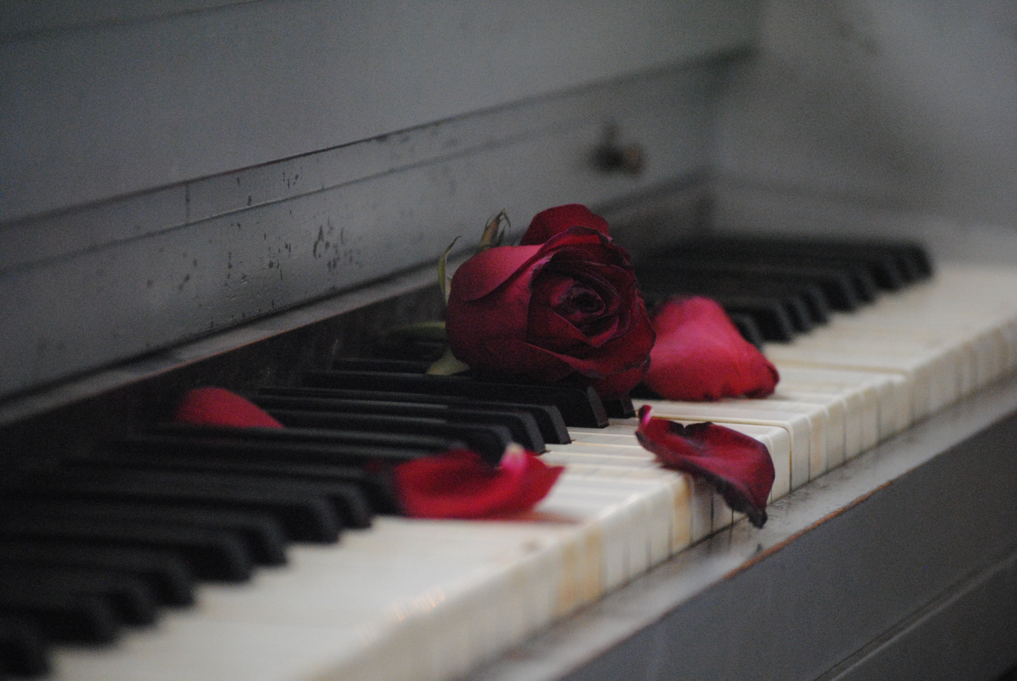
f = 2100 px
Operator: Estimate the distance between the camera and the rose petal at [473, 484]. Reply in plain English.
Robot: The scene depth at the rose petal at [473, 484] is 46.9 cm.
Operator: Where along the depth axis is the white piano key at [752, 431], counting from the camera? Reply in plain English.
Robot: The white piano key at [752, 431] sits 53.3 cm from the camera.
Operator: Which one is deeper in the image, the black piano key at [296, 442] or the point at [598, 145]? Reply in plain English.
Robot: Between the point at [598, 145] and the black piano key at [296, 442], the object deeper in the scene is the point at [598, 145].
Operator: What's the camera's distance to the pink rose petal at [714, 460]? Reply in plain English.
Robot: Along the camera's viewing axis, the pink rose petal at [714, 460] is 50.1 cm out.
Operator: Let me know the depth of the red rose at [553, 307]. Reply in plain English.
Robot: The red rose at [553, 307] is at a depth of 51.4 cm.
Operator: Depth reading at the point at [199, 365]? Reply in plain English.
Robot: The distance between the camera and the point at [199, 365] comes out to 51.8 cm.
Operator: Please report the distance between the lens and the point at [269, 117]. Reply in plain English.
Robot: The depth of the point at [269, 117] is 54.9 cm.
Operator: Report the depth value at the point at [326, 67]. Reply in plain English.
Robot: In this image, the depth of the point at [326, 67] is roughly 56.9 cm.
